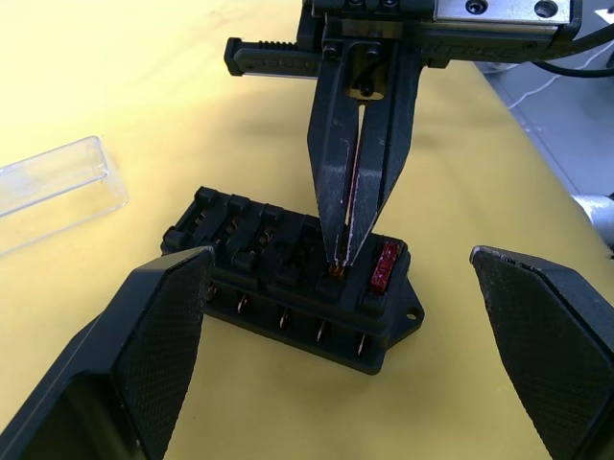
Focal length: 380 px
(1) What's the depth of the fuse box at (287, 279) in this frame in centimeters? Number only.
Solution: 12.7
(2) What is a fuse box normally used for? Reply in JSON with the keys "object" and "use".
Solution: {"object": "fuse box", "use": "holding fuses that protect electrical circuits from too much current"}
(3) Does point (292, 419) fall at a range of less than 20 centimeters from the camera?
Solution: yes
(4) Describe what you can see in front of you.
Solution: A black multi-slot block with metal terminals along its side sits on a yellow surface, and a narrow black two-fingered tool reaches down into one of its slots. A clear plastic piece lies off to the left, and two dark gripper fingers show at the lower edges of the view. Some cables are visible in the top right.
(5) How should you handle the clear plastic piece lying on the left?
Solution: Grip it gently by its edges so that it doesn't crack or get scratched.
